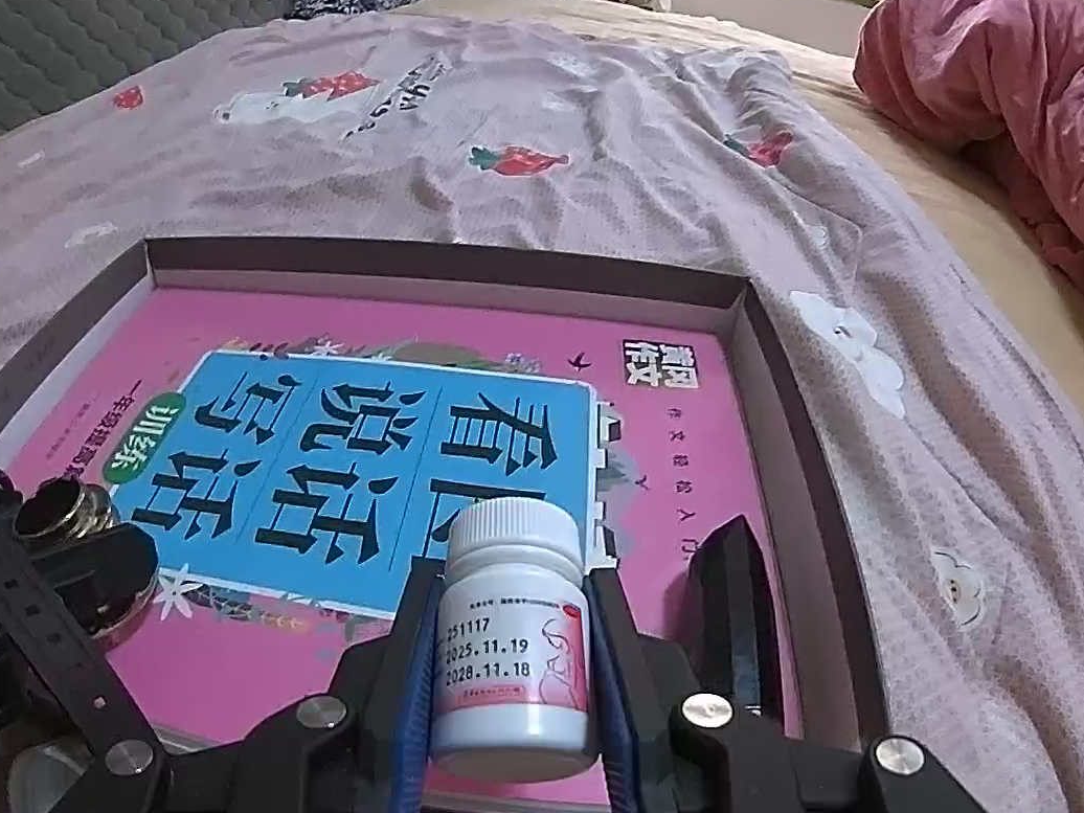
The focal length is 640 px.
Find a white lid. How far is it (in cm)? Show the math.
Position in the image: (513, 520)
Opposite edges: (450, 531), (578, 534)
Apparent span = sqrt((578 - 450)^2 + (534 - 531)^2) = 128 px
Real span: about 2.3 cm
Depth = focal length * real span / apparent span = 640 * 2.3 / 128 = 11.5 cm
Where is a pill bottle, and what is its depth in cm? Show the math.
Position in the image: (513, 638)
Opposite edges: (437, 639), (588, 639)
Apparent span = 588 - 437 = 151 px
Real span: about 2.4 cm
Depth = focal length * real span / apparent span = 640 * 2.4 / 151 = 10.2 cm
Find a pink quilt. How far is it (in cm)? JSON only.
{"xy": [1019, 85], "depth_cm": 48.3}
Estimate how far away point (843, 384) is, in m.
0.26
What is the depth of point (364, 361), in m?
0.26
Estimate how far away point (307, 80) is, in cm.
59.8
